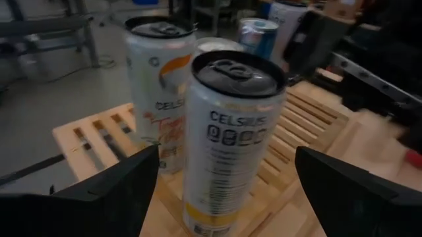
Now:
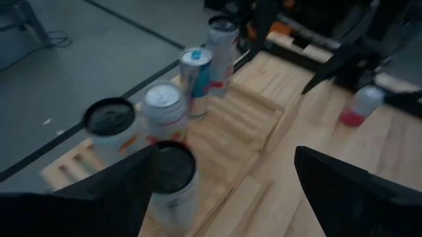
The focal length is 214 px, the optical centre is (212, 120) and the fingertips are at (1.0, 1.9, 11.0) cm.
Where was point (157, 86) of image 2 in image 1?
[213, 42]
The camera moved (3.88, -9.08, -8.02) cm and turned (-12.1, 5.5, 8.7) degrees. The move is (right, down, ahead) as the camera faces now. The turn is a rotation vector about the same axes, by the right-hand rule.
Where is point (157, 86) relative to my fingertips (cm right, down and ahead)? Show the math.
Match in image 1: (213, 42)
Lens distortion: small
Without the rotation = (213, 42) rotated by (12.1, -5.5, -8.7) degrees = (174, -13)
Parallax in y = -13 - 86 = -99 px
Pixels from centre = -13 - 120 = -133 px
Depth = (focal length × move down - pixels from centre × move ahead) / parallax = (214 × (-9.08) - (-133) × (-8.02)) / (-99) = (-1943.12 - 1066.66) / (-99) = -3009.78 / (-99) = 30.4 cm
Right of the camera = (x - centre x) × depth / focal length = (157 - 212) × 30.4 / 214 = -7.8 cm
Down from the camera = (y - centre y) × depth / focal length = (86 - 120) × 30.4 / 214 = -4.8 cm
Offset = (right, down, depth) - fingertips = (-7.8, -4.8, 30.4) - (1.0, 1.9, 11.0) = (-8.8, -6.7, 19.4) cm
If I closed now, would that point be between the fingertips? no
